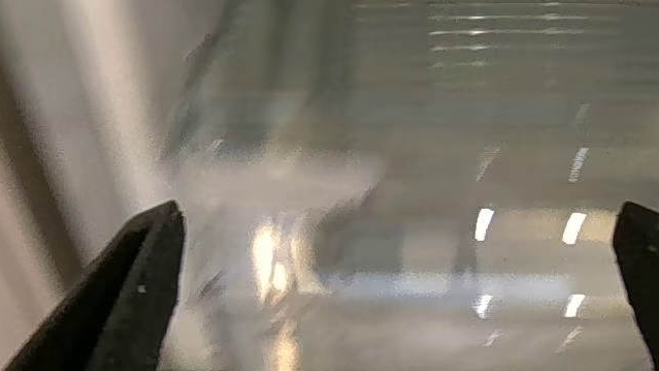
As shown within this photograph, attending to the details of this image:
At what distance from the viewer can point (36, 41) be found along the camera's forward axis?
10.46 inches

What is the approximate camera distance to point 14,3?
0.26 meters

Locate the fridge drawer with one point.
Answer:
(509, 178)

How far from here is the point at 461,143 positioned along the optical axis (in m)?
0.35

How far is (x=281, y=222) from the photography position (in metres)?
0.35

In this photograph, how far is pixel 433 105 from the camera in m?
0.34

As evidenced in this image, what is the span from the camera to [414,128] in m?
0.34
